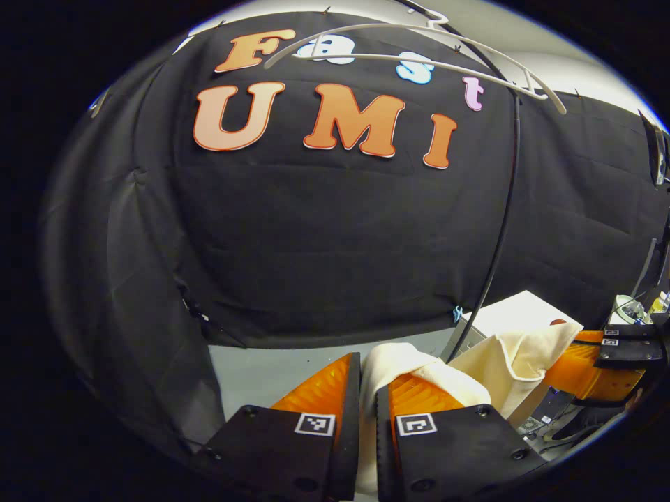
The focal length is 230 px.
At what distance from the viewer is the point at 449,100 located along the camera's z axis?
0.646 m

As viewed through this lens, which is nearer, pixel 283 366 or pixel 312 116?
pixel 312 116

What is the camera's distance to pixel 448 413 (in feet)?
0.168

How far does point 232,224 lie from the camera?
2.393 ft

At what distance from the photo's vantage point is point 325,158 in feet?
2.272

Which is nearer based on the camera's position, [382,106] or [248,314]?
[382,106]

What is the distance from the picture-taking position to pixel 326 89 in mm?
592

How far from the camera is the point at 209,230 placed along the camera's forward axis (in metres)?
0.727

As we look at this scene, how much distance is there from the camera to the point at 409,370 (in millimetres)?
92

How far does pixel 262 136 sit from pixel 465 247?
1031 mm

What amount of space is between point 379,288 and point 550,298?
129.8 cm

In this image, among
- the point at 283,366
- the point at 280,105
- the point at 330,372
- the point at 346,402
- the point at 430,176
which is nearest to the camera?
the point at 346,402

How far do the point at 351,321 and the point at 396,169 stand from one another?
836mm

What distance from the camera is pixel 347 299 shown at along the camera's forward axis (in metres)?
0.999

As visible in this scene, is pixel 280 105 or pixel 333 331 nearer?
pixel 280 105

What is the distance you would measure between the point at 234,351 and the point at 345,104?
1395 mm

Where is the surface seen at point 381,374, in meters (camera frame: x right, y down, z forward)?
(0.021, 0.069, 0.093)

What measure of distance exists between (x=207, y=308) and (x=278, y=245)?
0.531m

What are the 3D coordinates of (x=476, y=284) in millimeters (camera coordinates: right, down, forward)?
(823, 228, 1109)

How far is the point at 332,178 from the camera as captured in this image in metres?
0.719

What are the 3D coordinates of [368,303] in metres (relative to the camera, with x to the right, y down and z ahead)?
(0.158, 0.288, 1.035)

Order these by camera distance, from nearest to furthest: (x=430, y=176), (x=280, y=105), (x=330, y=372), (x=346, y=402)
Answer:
(x=346, y=402) → (x=330, y=372) → (x=280, y=105) → (x=430, y=176)

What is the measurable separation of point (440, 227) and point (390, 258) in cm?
26.7
